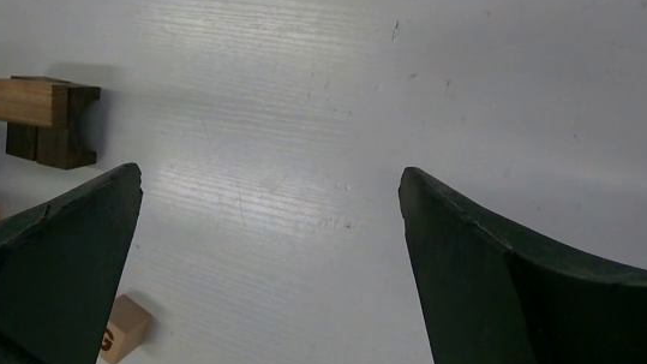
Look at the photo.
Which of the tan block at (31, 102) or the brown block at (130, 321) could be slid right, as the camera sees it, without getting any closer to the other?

the brown block

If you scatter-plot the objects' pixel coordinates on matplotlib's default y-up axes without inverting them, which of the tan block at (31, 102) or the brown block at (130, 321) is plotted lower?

the tan block

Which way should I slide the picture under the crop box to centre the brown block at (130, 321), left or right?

right

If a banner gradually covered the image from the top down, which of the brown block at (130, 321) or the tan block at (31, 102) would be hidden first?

the tan block

